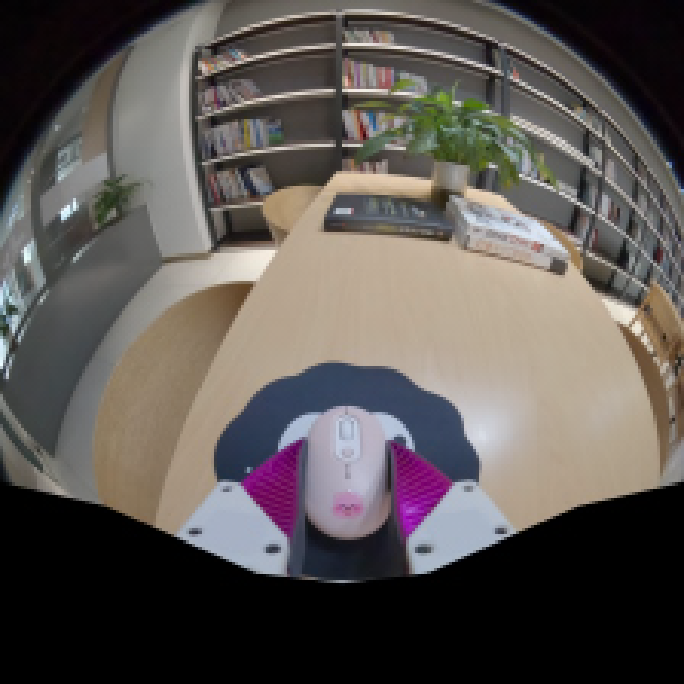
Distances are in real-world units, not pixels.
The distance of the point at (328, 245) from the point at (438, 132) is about 0.375 meters.
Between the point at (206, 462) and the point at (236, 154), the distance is 2.044 meters.
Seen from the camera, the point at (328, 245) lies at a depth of 0.442 meters.
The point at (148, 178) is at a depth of 1.426 meters.
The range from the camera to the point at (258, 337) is 0.294 meters.
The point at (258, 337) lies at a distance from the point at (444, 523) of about 0.267 meters.
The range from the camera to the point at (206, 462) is 0.193 meters.
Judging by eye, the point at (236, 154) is 1.464 meters from the camera.
